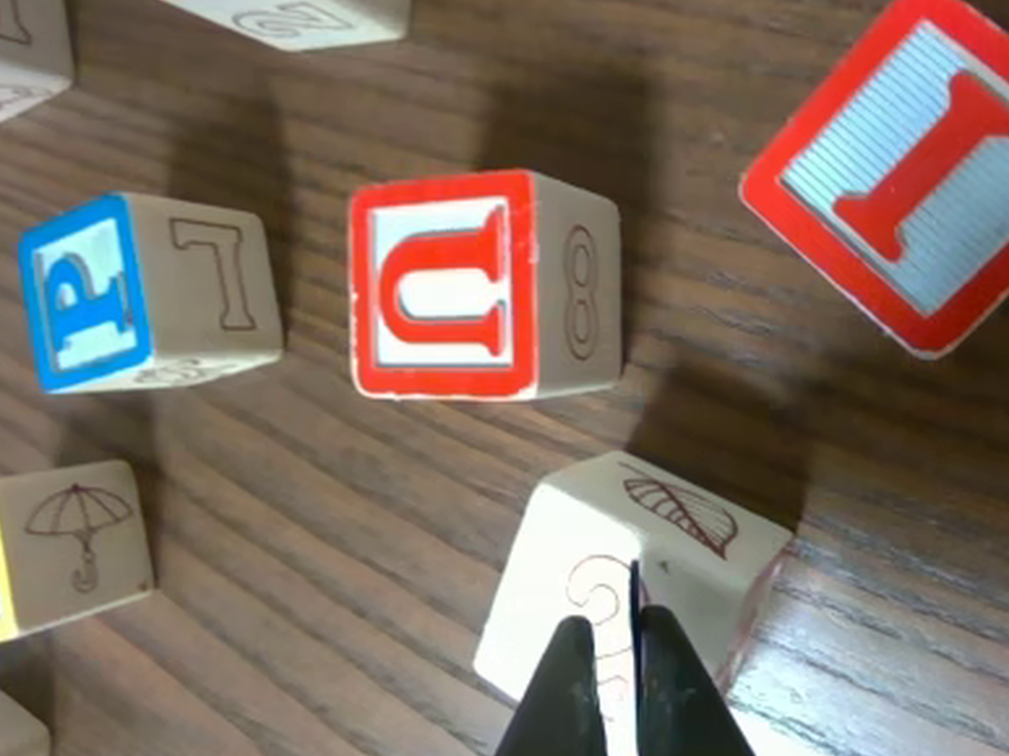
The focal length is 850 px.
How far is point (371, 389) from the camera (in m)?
0.121
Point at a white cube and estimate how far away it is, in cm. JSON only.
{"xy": [616, 517], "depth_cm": 10.8}
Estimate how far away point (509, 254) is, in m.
0.110
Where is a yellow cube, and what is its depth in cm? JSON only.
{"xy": [43, 522], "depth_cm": 16.4}
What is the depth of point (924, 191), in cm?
9.0
